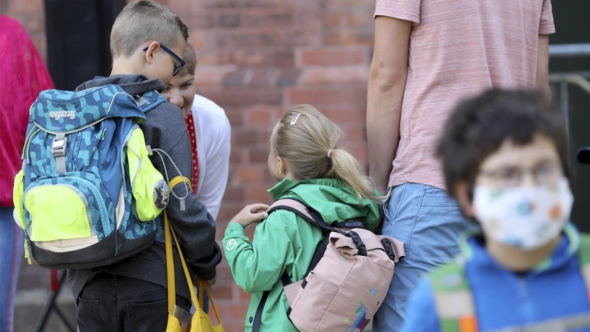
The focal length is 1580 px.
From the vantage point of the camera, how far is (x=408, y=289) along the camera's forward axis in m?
5.36

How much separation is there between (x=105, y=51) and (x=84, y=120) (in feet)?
11.4

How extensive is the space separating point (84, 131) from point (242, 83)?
144 inches

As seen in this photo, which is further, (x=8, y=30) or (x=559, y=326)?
(x=8, y=30)

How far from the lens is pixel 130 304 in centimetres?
540

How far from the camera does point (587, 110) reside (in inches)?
431

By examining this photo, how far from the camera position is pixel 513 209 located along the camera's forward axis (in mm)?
3016

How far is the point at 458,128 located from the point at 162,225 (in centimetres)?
245

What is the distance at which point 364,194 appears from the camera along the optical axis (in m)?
5.57

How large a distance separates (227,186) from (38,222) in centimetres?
392

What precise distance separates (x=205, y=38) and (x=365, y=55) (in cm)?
89

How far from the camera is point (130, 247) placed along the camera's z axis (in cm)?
513

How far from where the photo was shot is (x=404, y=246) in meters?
5.23

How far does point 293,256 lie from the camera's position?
5.38 m

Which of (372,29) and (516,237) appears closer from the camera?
(516,237)

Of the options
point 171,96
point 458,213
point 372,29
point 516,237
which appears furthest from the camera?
point 372,29

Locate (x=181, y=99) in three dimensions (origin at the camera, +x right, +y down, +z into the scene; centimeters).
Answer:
(-46, -27, 646)

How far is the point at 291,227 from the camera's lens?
5.38m

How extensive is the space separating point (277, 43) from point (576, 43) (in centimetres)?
321

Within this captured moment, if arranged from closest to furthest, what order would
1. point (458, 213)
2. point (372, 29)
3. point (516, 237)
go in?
1. point (516, 237)
2. point (458, 213)
3. point (372, 29)

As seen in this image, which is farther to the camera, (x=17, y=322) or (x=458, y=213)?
(x=17, y=322)

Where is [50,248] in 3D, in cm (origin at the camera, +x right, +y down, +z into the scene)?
(-78, 26, 504)

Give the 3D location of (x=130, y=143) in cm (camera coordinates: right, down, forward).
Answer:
(-53, -7, 513)
